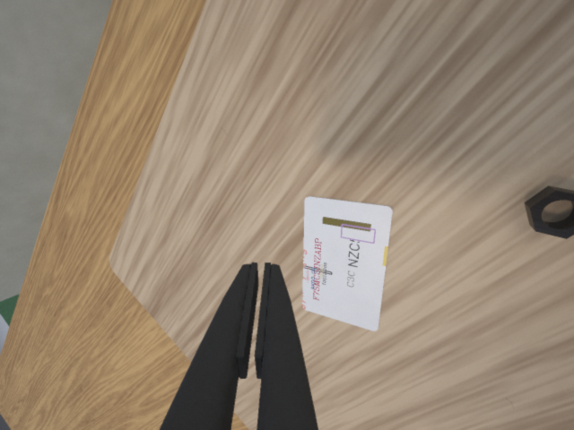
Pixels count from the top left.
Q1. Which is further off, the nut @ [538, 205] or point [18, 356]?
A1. point [18, 356]

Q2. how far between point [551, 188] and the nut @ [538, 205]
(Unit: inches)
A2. 0.4 in

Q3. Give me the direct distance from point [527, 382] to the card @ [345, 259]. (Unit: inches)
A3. 4.5 in

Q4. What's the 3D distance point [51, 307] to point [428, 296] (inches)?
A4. 20.5 in

